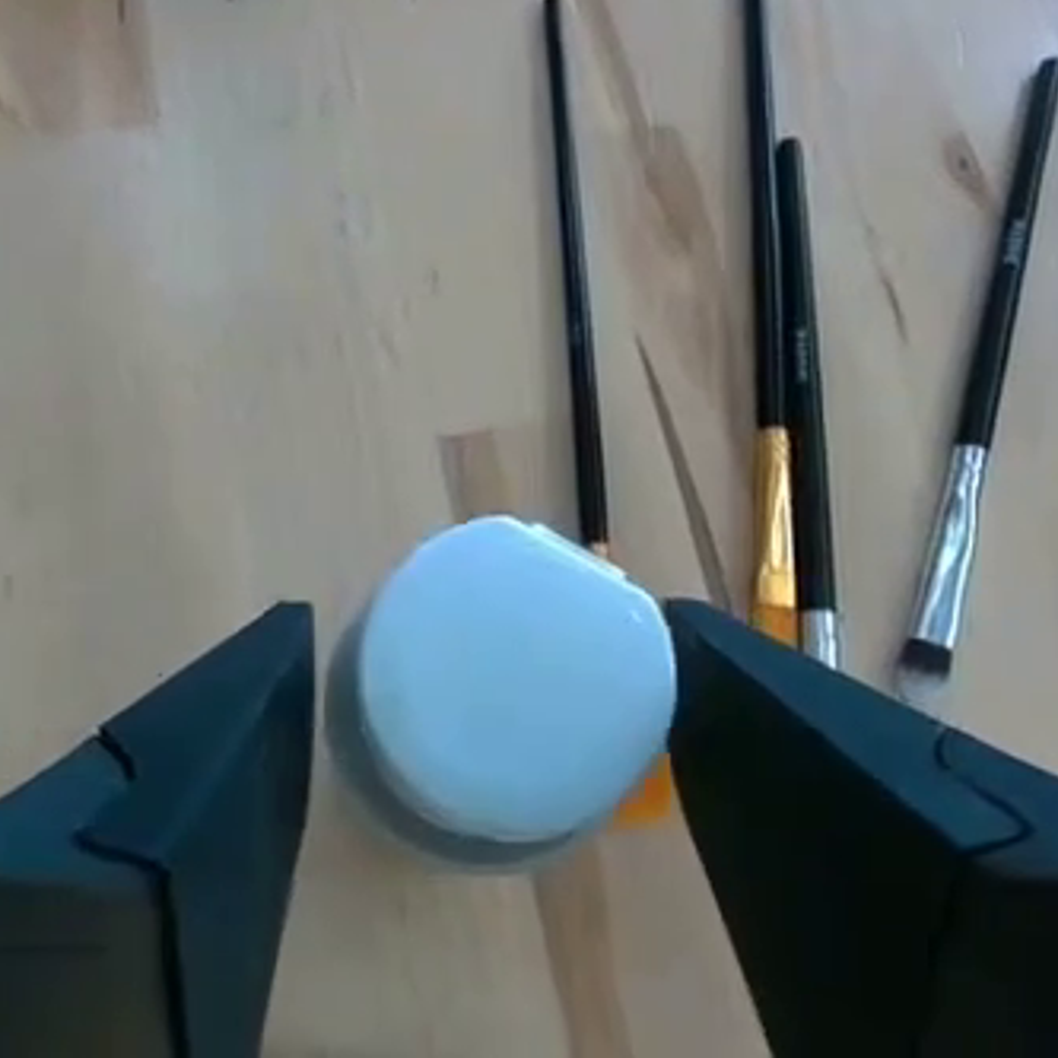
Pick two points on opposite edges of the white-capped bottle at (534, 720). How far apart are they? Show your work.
Actual size ≈ 2.6 cm
Opposite edges: (370, 601), (630, 790)
Size in the image = √((630 − 370)² + (790 − 601)²) = 321 px
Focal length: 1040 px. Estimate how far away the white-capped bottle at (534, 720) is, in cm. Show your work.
Distance from the camera = focal length × actual size ÷ size in the image = 1040 × 2.6 ÷ 321 = 8.4 cm
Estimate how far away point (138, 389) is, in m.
0.196
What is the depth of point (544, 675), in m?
0.085
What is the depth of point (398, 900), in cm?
16.9
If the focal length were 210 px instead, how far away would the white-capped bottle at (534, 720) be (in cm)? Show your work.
Distance from the camera = focal length × actual size ÷ size in the image = 210 × 2.6 ÷ 321 = 1.7 cm
